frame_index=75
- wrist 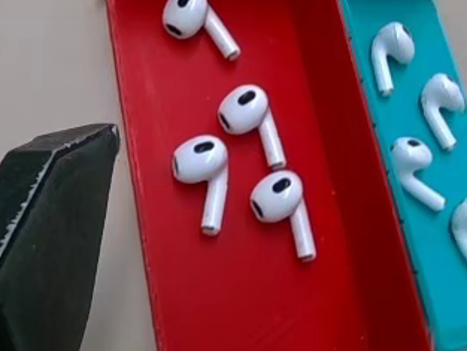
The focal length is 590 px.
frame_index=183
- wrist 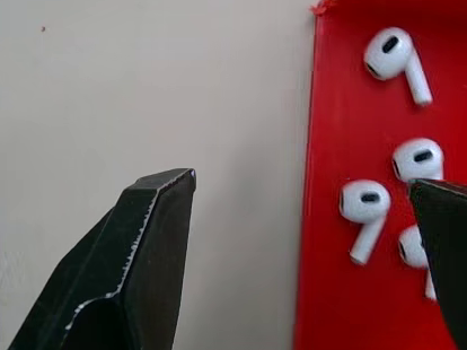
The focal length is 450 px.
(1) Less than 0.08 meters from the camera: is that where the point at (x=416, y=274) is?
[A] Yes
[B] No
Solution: [B] No
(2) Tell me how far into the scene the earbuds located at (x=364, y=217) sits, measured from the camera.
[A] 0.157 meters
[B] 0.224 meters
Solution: [A] 0.157 meters
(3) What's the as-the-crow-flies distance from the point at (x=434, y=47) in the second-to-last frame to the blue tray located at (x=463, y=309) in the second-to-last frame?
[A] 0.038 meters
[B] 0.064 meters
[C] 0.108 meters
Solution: [C] 0.108 meters
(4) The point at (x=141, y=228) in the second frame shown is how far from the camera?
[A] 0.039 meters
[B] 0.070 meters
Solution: [B] 0.070 meters
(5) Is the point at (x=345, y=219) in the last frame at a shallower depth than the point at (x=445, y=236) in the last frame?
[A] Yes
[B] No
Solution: [B] No
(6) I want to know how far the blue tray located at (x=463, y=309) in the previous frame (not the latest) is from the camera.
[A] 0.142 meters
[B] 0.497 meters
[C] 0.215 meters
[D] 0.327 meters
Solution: [C] 0.215 meters
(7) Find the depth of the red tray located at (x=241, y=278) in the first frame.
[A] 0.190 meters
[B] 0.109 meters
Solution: [A] 0.190 meters
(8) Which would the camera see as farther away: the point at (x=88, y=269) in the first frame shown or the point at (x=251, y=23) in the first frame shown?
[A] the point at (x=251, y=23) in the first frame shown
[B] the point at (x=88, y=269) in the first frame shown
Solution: [A] the point at (x=251, y=23) in the first frame shown
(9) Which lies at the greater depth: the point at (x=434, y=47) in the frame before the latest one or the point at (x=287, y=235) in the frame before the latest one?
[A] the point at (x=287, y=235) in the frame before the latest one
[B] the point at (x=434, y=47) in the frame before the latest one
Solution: [B] the point at (x=434, y=47) in the frame before the latest one
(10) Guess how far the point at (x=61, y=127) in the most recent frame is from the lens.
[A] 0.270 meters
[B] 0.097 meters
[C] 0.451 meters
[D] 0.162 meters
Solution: [D] 0.162 meters
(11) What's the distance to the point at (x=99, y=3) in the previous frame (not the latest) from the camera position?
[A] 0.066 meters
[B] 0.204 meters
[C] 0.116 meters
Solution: [B] 0.204 meters
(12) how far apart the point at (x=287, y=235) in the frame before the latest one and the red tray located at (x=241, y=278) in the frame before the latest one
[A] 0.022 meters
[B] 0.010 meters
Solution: [A] 0.022 meters
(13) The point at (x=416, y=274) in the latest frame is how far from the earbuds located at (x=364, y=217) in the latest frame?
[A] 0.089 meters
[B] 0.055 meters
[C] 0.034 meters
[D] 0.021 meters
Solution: [C] 0.034 meters
